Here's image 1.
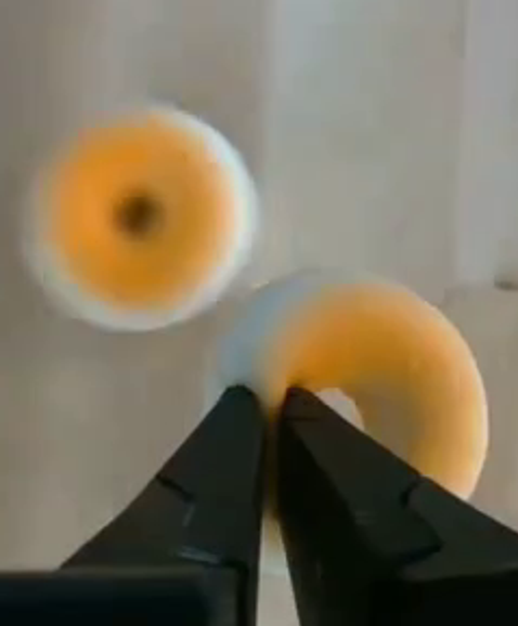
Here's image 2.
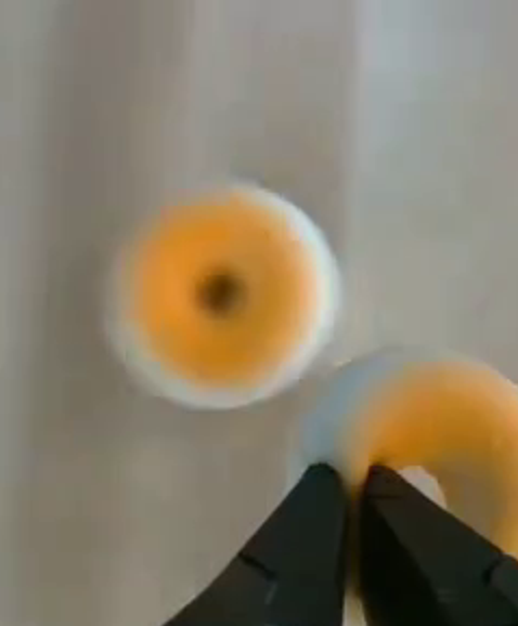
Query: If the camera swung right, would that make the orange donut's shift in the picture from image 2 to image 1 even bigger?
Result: Yes.
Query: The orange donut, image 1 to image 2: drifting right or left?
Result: Right.
